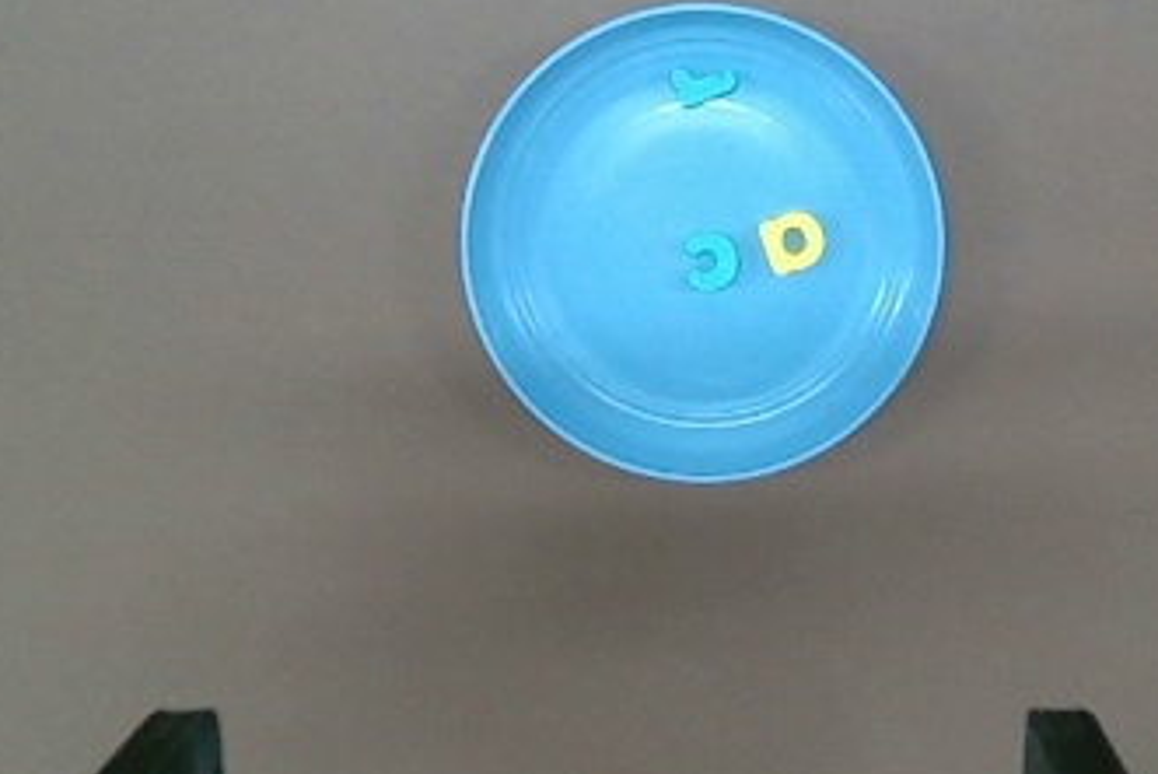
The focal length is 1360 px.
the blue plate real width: 0.195 metres
